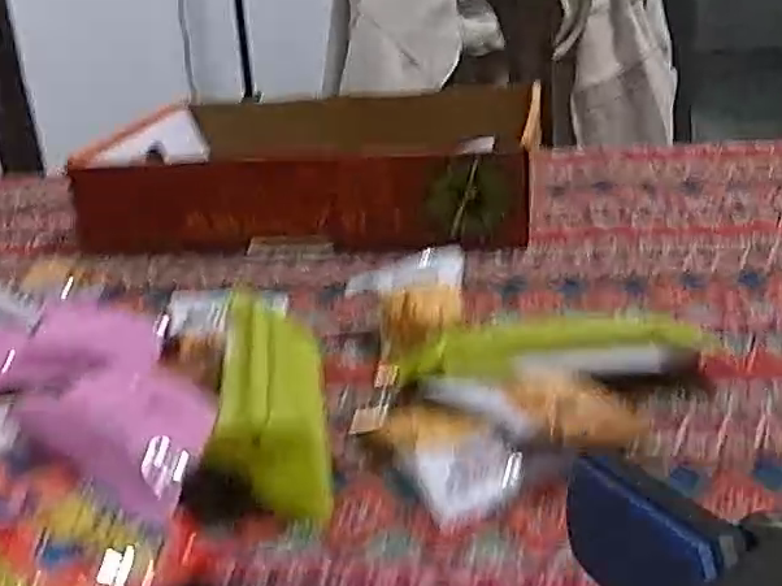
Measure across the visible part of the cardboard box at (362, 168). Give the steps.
Actual size ≈ 32.4 cm
Endpoints: (66, 173), (531, 166)
Apparent size = √((531 - 66)² + (173 - 166)²) = 465 px
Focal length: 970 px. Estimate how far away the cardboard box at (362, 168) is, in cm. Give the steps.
Depth = focal length · actual size / apparent size = 970 · 32.4 / 465 = 67.6 cm
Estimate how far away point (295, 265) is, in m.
0.630
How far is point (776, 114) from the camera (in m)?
2.072
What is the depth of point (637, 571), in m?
0.106
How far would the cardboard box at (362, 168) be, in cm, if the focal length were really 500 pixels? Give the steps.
Depth = focal length · actual size / apparent size = 500 · 32.4 / 465 = 34.8 cm
